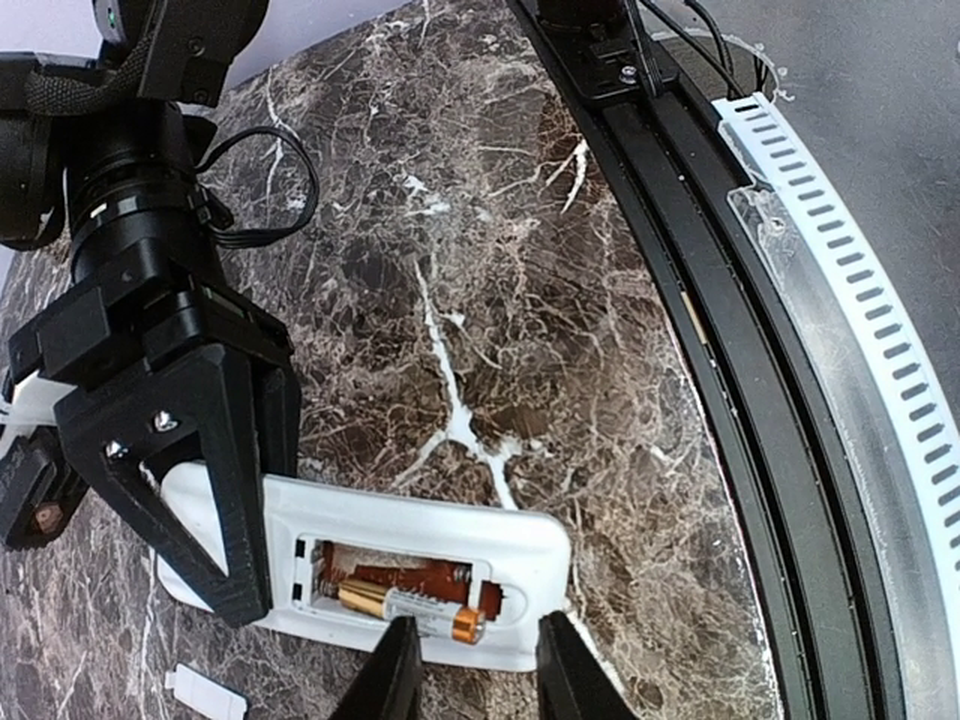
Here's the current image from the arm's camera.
Query: Estimate the left/right move needed to align the gripper with the white slotted strip located at (864, 293).
(A) left 198 millimeters
(B) right 198 millimeters
Result: (B)
Query: Please report the distance between the fingertips and the battery.
(A) 63 millimeters
(B) 40 millimeters
Result: (B)
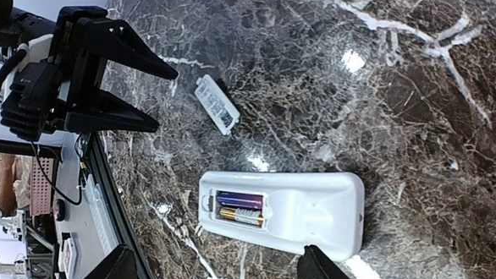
Query: Estimate the left/right move needed to align the gripper with the purple battery.
(A) left 21 millimeters
(B) right 21 millimeters
Result: (B)
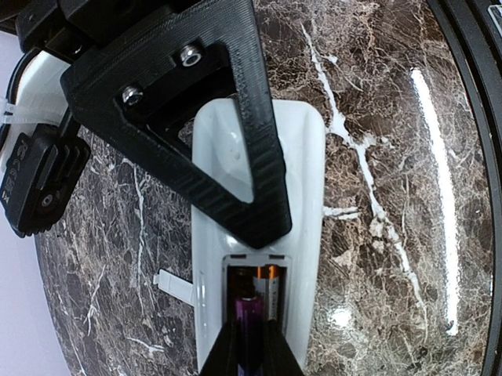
Query: Estimate the left/right move needed to align the gripper with the purple battery located at (248, 307).
Result: Left 1 millimeter
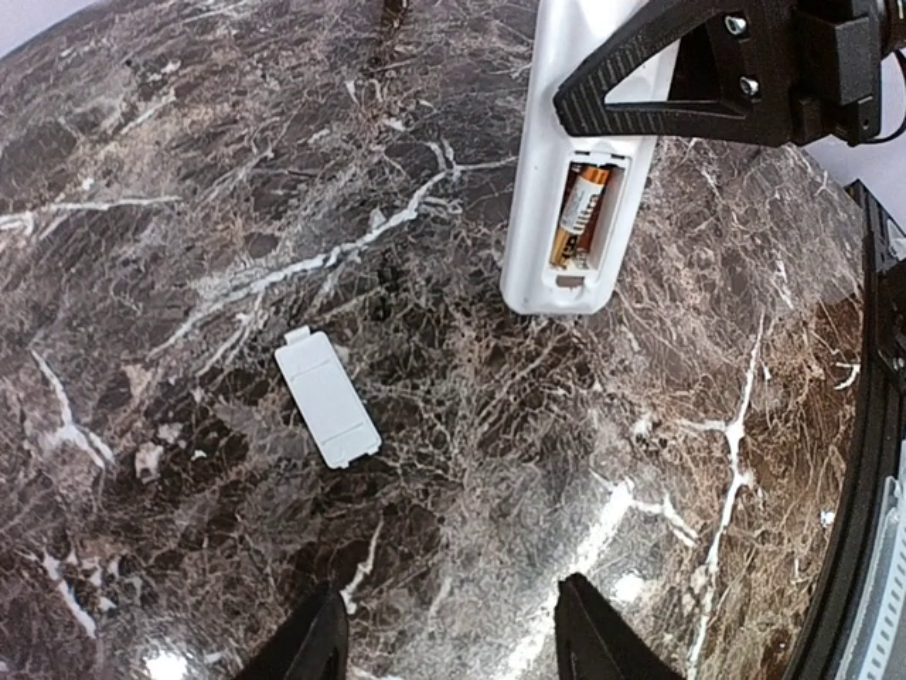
Query: Estimate the left/right move needed to align the gripper with the small white cover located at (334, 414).
(A) right 46 millimeters
(B) left 46 millimeters
Result: (B)
